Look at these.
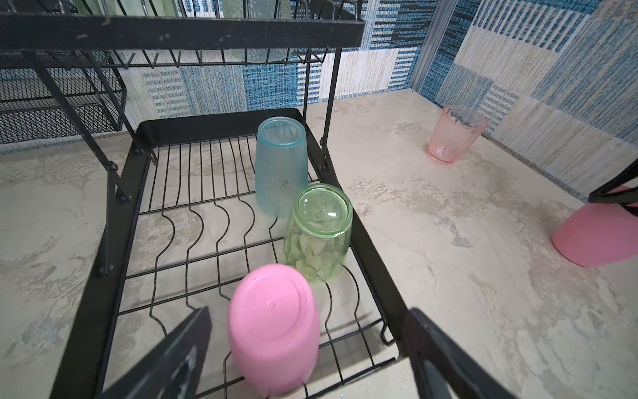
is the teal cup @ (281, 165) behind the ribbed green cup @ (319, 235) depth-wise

Yes

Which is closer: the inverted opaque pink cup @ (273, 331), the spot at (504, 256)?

The inverted opaque pink cup @ (273, 331)

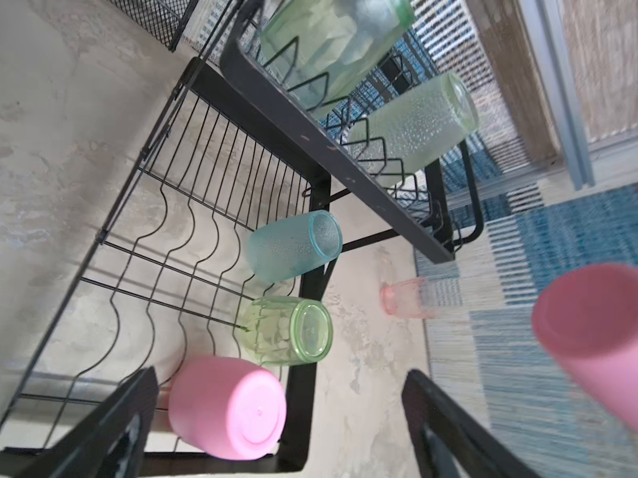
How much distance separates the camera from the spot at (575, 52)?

About 19.5 inches

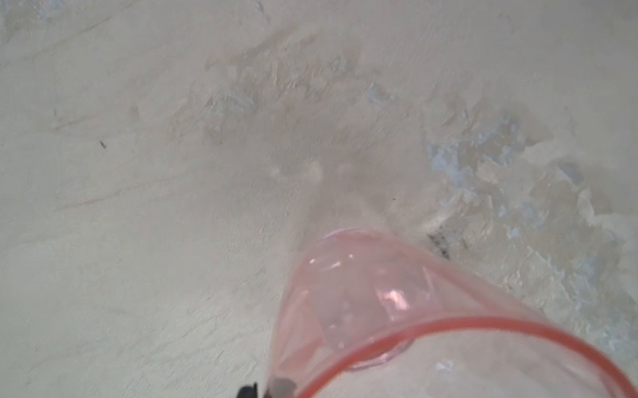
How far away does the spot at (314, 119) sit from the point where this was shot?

About 7.3 inches

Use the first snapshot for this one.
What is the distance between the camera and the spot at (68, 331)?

About 9.5 inches

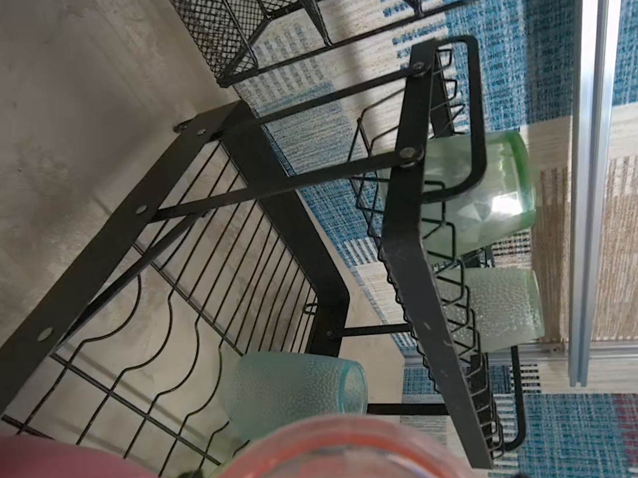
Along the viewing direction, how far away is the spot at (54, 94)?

About 12.0 inches

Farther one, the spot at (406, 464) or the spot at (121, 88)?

The spot at (121, 88)

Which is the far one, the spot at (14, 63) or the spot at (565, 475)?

The spot at (565, 475)

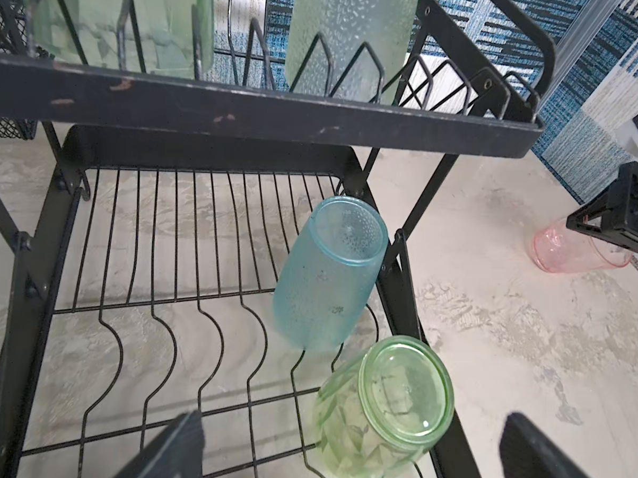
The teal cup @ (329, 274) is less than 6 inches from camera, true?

No

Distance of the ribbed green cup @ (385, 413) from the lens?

About 8.3 inches

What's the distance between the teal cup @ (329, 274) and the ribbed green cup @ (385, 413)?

About 3.4 inches

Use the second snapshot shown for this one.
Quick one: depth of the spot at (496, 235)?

About 30.6 inches

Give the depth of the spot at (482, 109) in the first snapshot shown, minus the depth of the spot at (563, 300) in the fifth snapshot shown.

5.6 inches

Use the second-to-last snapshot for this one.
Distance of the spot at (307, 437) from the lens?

About 2.8 inches

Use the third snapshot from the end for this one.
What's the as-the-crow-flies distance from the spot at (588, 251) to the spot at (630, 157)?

About 1.7 inches

